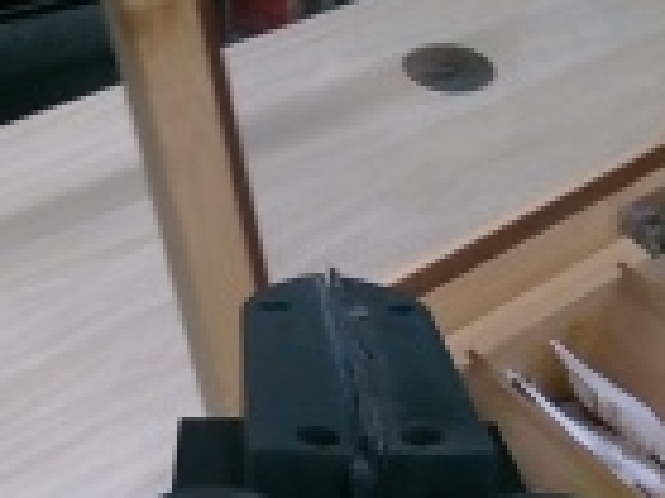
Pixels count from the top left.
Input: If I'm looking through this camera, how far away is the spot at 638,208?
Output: 371 millimeters
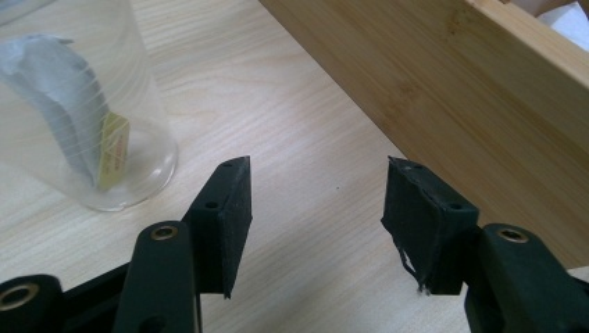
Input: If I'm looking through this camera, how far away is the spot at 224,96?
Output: 163 millimeters
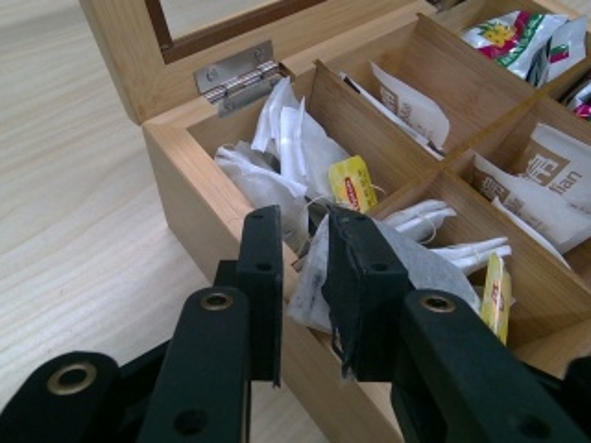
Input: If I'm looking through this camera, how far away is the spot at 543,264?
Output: 138 millimeters
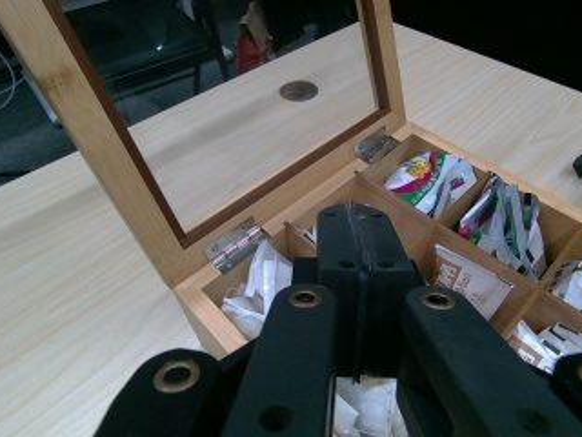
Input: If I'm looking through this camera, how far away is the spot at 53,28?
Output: 171 millimeters
